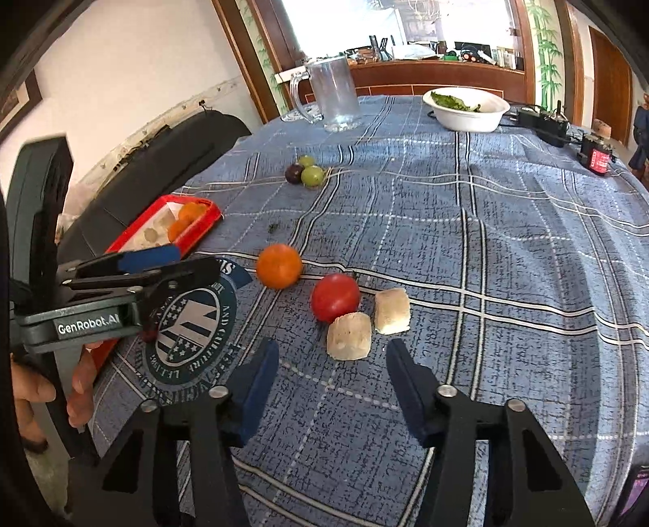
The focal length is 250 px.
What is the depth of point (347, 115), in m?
0.393
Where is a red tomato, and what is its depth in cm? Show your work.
Position in the image: (335, 297)
Edges: (310, 308), (357, 285)
Apparent size = sqrt((357 - 310)**2 + (308 - 285)**2) = 52 px
Real size ~ 3.3 cm
Depth = focal length * real size / apparent size = 250 * 3.3 / 52 = 15.9 cm
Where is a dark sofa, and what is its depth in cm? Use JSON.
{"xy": [162, 162], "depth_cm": 88.7}
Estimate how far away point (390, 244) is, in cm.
20.0
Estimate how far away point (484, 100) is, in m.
0.295
